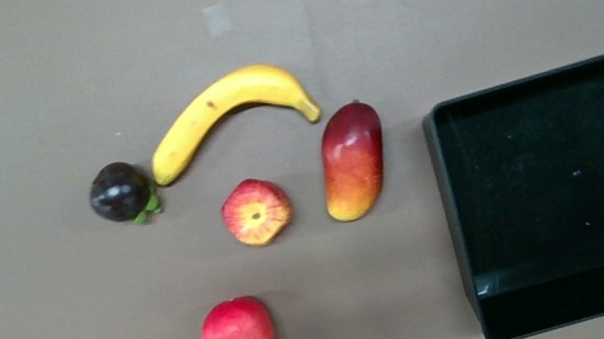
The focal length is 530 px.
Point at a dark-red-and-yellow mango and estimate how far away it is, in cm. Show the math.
Pixel: (353, 130)
Endpoints: (352, 102), (352, 220)
Span in the image = 220 - 102 = 118 px
Real span ≈ 12.0 cm
Distance = focal length · real span / span in the image = 530 · 12.0 / 118 = 53.9 cm
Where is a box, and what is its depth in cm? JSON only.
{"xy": [595, 175], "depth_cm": 57.8}
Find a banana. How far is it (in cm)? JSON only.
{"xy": [257, 83], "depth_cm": 52.9}
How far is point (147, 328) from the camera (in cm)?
61.6
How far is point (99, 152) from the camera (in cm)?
57.8
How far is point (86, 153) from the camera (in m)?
0.579
